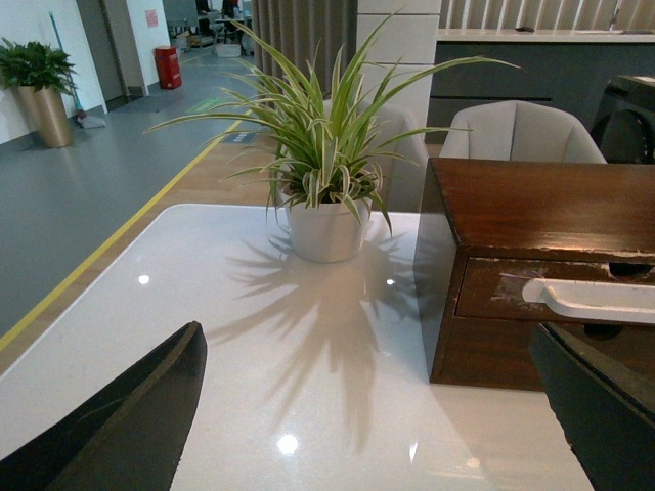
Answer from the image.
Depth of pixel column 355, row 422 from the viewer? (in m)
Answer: 0.459
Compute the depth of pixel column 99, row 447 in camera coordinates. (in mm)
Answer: 63
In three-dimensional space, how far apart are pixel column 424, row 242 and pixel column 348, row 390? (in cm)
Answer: 23.7
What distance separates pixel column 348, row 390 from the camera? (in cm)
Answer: 49.8
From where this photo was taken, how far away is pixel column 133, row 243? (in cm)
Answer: 78.5
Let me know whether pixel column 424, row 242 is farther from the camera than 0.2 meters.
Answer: yes
